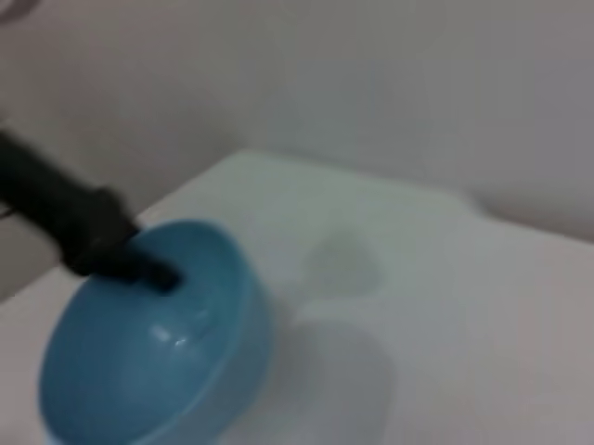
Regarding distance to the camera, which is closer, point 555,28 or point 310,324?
point 555,28

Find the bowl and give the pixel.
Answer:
(186, 371)

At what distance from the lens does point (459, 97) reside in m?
0.415

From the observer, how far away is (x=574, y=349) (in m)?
0.353

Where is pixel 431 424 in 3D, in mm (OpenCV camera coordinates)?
(77, 122, 344)

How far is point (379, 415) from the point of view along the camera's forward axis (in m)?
0.360

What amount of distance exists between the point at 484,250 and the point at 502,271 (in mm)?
28

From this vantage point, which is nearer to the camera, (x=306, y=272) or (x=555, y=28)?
(x=555, y=28)

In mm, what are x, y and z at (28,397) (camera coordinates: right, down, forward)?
(-250, 158, 516)

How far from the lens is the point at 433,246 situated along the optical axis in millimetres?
478

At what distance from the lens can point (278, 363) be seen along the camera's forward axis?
43.0 centimetres

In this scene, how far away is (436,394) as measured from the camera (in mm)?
360

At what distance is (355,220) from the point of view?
21.65 inches

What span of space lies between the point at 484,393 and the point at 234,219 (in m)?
0.363

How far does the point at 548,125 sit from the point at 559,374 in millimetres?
161

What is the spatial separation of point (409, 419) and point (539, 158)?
0.204 meters

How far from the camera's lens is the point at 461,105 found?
41.9cm
